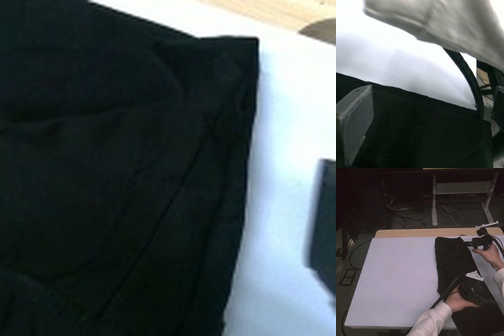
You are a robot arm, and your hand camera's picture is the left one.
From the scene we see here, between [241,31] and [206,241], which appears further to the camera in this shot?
[241,31]

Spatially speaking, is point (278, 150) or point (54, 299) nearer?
point (54, 299)

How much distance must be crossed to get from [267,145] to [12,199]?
3.49 inches

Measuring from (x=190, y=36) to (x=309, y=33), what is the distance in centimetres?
6.5

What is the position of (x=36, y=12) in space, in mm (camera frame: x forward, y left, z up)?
(206, 55, 65)

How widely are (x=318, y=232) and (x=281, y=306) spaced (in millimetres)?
65

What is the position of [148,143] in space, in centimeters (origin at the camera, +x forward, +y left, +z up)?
(16.2, 0.7, 0.8)

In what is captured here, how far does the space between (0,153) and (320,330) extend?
11.1cm

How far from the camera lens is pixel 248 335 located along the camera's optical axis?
0.152 meters

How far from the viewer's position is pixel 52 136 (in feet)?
0.537

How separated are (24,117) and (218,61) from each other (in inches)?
2.75

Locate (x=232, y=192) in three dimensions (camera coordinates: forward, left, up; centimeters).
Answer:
(16.4, -1.9, -0.8)

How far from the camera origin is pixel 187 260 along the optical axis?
0.494ft

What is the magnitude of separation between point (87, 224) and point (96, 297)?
23 mm

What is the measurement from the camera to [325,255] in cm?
9.6

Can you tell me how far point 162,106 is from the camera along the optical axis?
16.8 cm

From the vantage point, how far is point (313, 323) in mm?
153

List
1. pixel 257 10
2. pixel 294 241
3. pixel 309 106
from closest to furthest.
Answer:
pixel 294 241 < pixel 309 106 < pixel 257 10

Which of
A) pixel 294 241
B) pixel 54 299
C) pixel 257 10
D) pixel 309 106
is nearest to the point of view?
pixel 54 299

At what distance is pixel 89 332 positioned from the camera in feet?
0.456

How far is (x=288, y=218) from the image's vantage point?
0.169m

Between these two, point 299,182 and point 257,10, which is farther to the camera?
point 257,10

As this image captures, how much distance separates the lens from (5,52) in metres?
0.201
